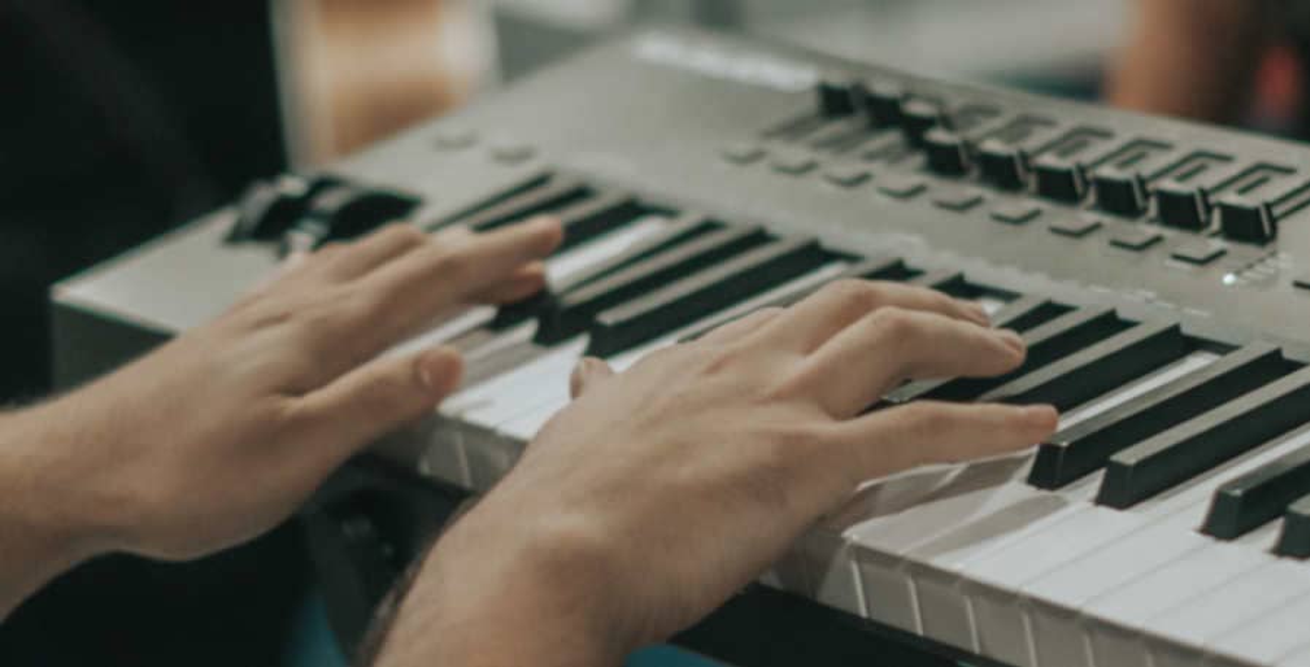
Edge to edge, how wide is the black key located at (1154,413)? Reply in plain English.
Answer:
It's about 0.010 m across.
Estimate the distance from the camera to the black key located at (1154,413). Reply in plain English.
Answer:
Estimated at 0.769 m.
